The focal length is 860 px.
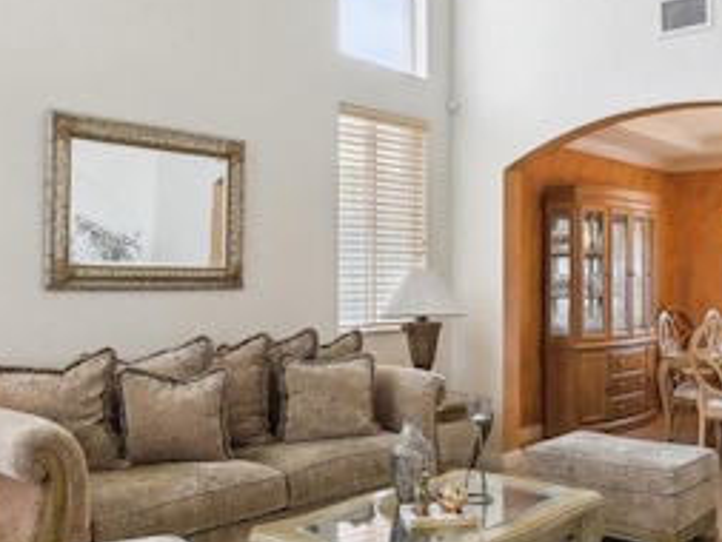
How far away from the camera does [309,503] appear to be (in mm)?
3788

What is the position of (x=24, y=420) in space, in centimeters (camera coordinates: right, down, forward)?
(-116, 52, 309)

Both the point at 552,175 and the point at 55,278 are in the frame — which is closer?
the point at 55,278

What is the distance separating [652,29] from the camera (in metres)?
4.95

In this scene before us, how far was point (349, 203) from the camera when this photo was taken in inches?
212

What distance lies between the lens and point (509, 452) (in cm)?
582

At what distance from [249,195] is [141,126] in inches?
28.6

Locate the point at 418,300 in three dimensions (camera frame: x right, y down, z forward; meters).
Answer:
(0.34, 0.18, 4.98)

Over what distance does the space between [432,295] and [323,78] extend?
144cm

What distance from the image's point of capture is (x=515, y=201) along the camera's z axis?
19.0 feet

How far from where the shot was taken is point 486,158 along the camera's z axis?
5.78 metres

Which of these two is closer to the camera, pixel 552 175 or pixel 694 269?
pixel 552 175

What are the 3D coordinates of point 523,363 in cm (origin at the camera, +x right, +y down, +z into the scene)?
(123, 70, 637)

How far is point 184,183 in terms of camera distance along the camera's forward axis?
4511 mm

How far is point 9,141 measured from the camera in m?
3.91

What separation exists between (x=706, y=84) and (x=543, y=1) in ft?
4.16

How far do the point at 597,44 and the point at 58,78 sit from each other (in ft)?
10.1

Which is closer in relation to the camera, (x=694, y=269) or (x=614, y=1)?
(x=614, y=1)

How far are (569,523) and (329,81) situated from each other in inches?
125

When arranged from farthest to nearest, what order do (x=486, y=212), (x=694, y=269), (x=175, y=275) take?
(x=694, y=269) > (x=486, y=212) > (x=175, y=275)

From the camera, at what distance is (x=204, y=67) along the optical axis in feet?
15.2

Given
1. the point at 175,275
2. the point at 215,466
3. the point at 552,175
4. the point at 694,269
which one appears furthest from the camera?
the point at 694,269

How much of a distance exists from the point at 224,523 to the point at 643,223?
17.2ft
